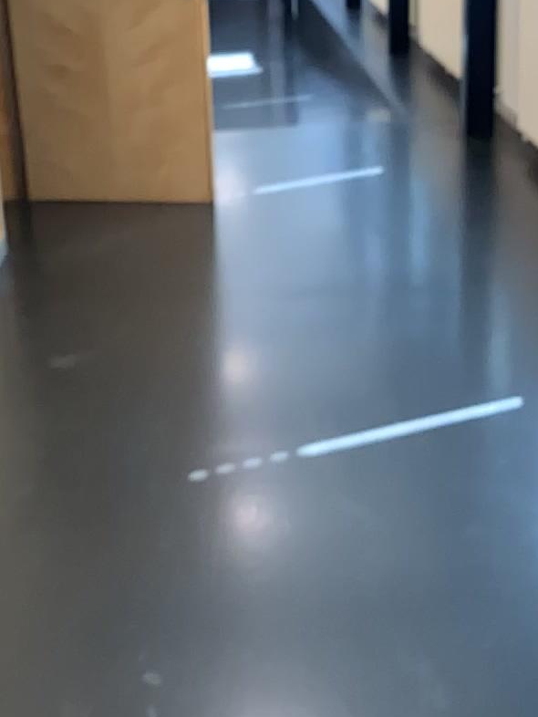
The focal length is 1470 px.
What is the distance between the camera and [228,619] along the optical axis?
319cm

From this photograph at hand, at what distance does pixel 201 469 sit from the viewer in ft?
13.0

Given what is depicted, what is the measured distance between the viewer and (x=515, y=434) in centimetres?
415

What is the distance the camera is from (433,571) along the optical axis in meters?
3.38
